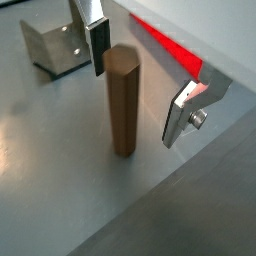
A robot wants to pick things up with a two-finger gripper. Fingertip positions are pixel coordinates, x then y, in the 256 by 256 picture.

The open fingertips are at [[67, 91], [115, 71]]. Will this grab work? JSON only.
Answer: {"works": false, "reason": "finger_hits_object"}

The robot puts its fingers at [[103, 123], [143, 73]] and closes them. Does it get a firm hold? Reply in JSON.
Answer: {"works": true}

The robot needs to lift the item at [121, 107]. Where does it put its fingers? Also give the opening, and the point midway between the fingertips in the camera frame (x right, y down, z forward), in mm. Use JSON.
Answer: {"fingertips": [[95, 95], [149, 92]], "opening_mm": 53, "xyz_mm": [-2, -24, 151]}

